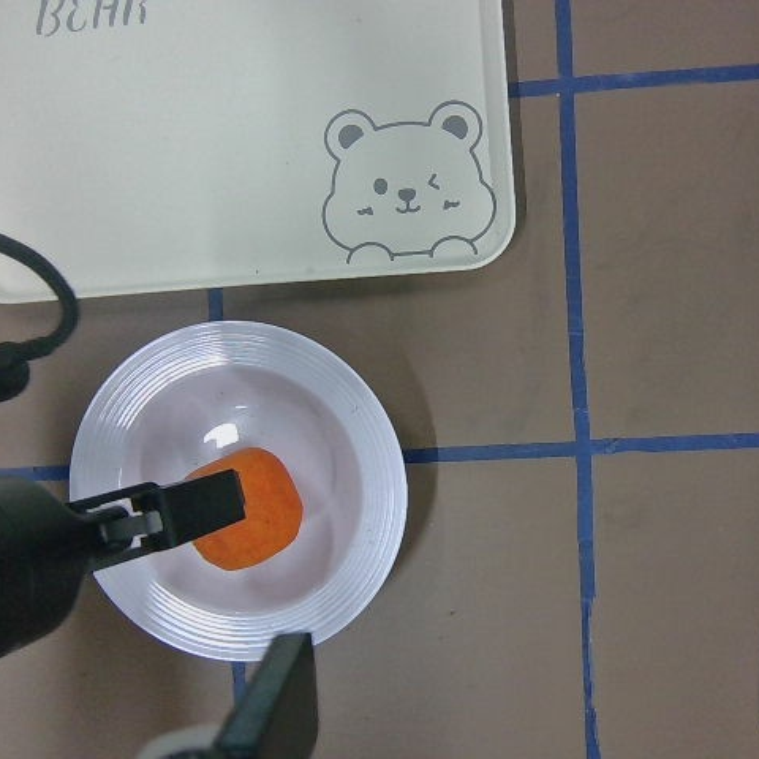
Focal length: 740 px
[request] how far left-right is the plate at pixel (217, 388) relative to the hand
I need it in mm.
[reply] left: 187 mm
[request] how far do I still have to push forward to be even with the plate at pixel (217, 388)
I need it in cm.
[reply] 33.2 cm
